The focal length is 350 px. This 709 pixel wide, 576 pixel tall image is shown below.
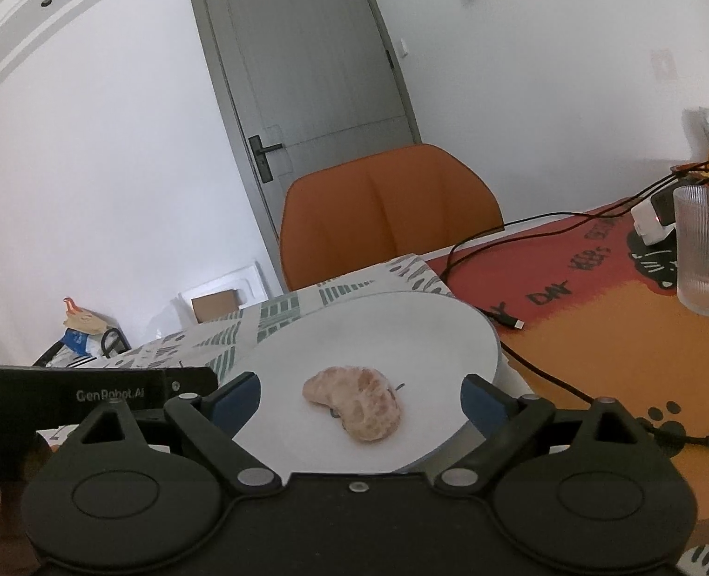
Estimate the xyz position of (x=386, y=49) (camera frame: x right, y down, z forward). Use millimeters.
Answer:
(155, -1191, 1439)

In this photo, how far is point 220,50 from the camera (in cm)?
131.7

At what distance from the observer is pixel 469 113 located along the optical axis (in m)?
1.09

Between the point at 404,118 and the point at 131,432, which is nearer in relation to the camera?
the point at 131,432

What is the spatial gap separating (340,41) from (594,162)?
1.35 meters

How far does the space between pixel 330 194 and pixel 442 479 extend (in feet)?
2.37

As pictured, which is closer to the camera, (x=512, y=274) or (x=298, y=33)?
(x=512, y=274)

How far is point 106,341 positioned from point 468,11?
217.2 cm

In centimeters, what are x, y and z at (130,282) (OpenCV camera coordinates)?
(-122.4, -3.3, 161.7)

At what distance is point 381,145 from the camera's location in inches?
62.96

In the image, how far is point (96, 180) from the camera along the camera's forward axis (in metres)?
1.42

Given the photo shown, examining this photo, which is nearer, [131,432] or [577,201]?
[131,432]

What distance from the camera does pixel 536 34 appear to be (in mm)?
583

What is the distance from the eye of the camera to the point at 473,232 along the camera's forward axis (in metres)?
0.71

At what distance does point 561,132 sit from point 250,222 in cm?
138.9

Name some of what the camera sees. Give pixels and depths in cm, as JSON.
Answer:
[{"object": "plate", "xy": [395, 326], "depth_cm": 29.3}]

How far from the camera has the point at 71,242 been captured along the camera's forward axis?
1.48 meters

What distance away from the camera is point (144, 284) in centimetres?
163.3
